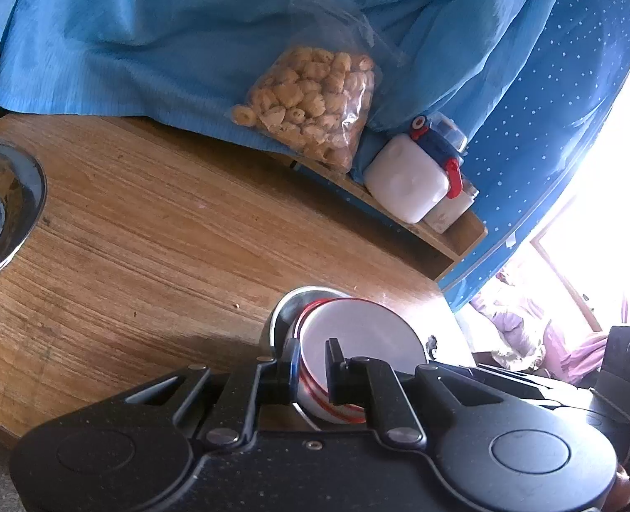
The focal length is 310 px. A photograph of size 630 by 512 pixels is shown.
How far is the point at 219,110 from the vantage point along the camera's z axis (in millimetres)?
328

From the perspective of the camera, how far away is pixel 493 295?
4.873ft

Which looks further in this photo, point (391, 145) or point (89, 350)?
point (391, 145)

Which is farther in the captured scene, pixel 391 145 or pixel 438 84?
pixel 391 145

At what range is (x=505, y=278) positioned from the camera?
6.565ft

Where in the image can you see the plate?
(3, 210)

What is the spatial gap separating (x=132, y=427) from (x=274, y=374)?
2.18 inches

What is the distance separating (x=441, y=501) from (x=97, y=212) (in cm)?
26.8

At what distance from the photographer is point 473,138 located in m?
0.478

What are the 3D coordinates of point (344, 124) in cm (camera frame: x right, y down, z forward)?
(3.4, -15.4, 34.1)

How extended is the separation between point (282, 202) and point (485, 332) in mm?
1265

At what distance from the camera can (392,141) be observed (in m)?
0.404

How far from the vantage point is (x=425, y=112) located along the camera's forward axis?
1.235 feet

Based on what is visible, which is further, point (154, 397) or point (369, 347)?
point (369, 347)

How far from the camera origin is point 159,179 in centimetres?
28.0

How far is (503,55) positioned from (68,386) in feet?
1.964

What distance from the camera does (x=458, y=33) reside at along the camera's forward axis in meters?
0.288

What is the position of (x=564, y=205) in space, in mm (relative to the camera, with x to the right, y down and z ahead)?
(2258, -488, 2125)
